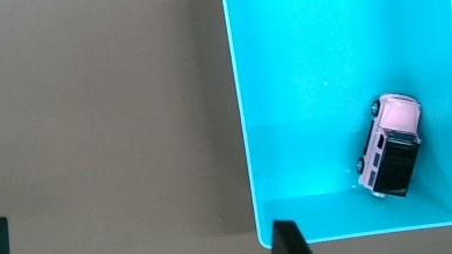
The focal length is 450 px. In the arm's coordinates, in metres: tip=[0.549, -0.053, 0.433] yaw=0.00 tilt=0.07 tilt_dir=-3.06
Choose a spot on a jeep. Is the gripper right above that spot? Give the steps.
Jeep: at (389, 144)
Where the gripper would land: (184, 77)
Offset right in the picture ≈ 0.228 m
Offset up in the picture ≈ -0.068 m
Picture right, in the arm's axes = (cos(yaw), sin(yaw)) = (cos(0.00), sin(0.00)) = (1.000, 0.000)
Picture up, in the arm's axes = (-sin(yaw), cos(yaw)) = (0.000, 1.000)
Move = offset right · picture right + offset up · picture up = 0.228 · (1.000, 0.000) + (-0.068) · (0.000, 1.000) = (0.228, -0.068) m
Goal = tip + move = (0.549, -0.053) + (0.228, -0.068) = (0.777, -0.121) m
Distance to move = √(0.228² + (-0.068)²) = 0.238 m
Lined up (within 0.02 m)? 0.238 ≥ 0.02, so no
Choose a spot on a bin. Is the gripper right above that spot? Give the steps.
Bin: at (311, 53)
Where the gripper would land: (184, 77)
Offset right in the picture ≈ 0.154 m
Offset up in the picture ≈ 0.027 m
Picture right, in the arm's axes = (cos(yaw), sin(yaw)) = (cos(0.00), sin(0.00)) = (1.000, 0.000)
Picture up, in the arm's axes = (-sin(yaw), cos(yaw)) = (0.000, 1.000)
Move = offset right · picture right + offset up · picture up = 0.154 · (1.000, 0.000) + 0.027 · (0.000, 1.000) = (0.154, 0.027) m
Goal = tip + move = (0.549, -0.053) + (0.154, 0.027) = (0.703, -0.026) m
Distance to move = √(0.154² + 0.027²) = 0.156 m
Lined up (within 0.02 m)? 0.156 ≥ 0.02, so no
